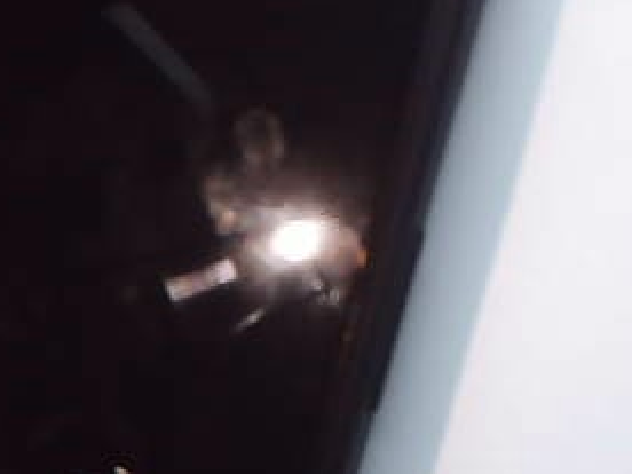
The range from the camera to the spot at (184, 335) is 10.8 centimeters.
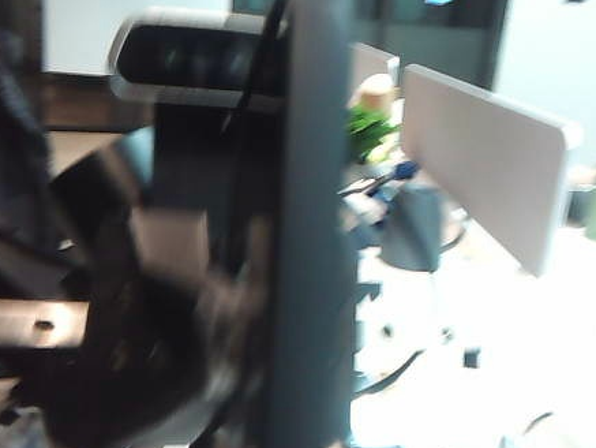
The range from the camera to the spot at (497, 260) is 142.7 centimeters.
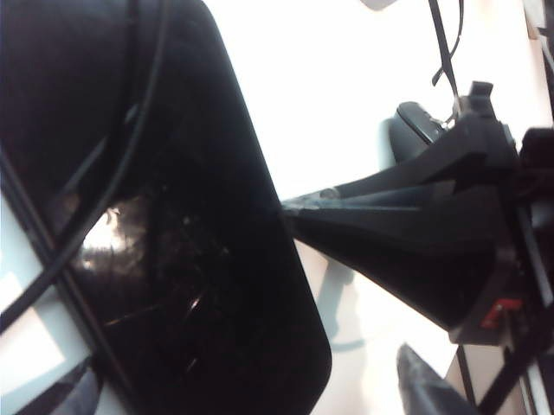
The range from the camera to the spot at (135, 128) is 11.3 centimeters.
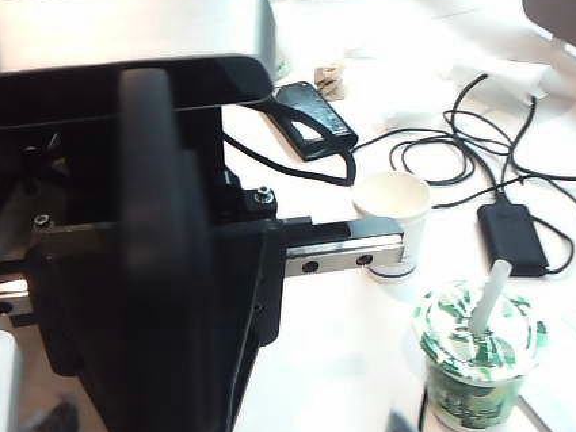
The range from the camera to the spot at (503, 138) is 80.6 centimeters.
